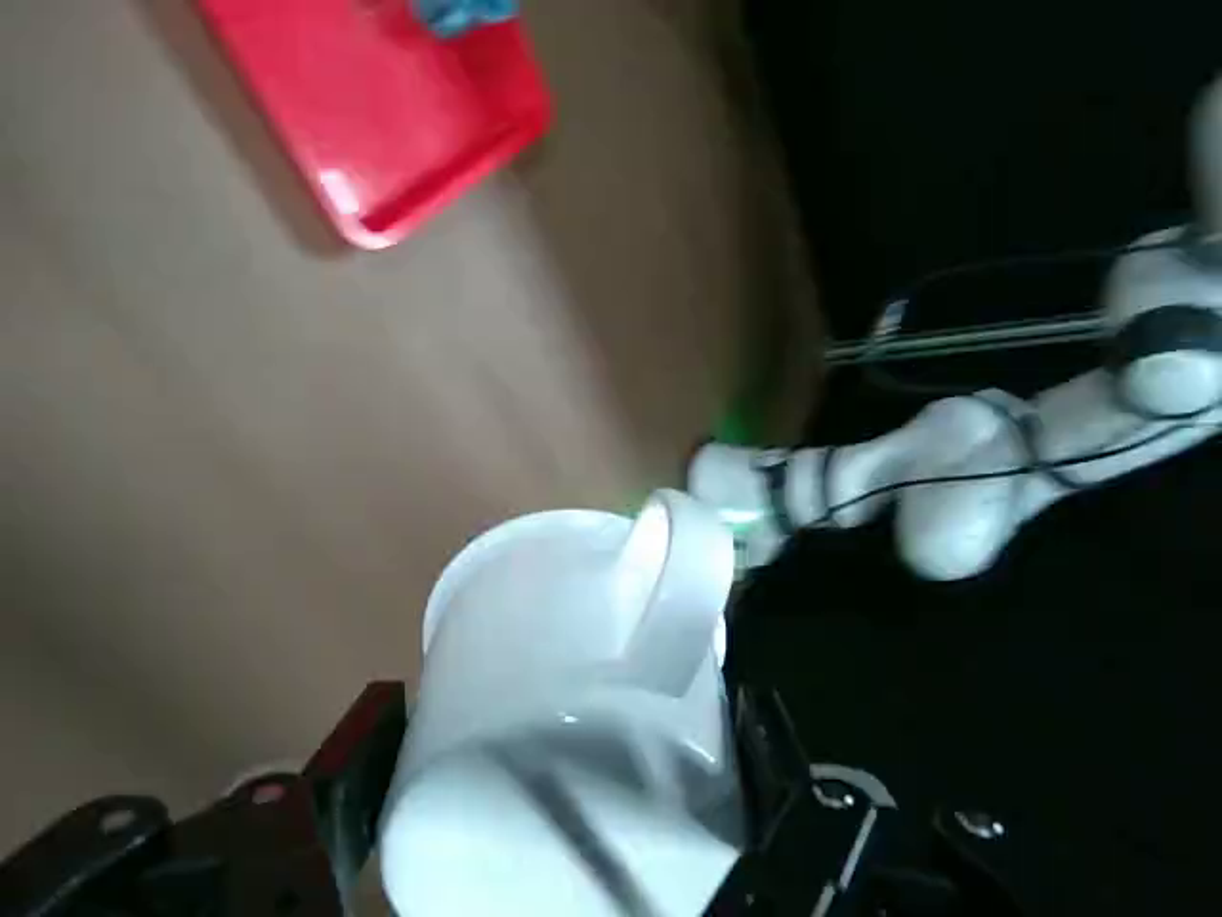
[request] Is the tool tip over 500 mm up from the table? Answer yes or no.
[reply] no
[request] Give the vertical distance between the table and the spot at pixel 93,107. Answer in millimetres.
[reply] about 0 mm
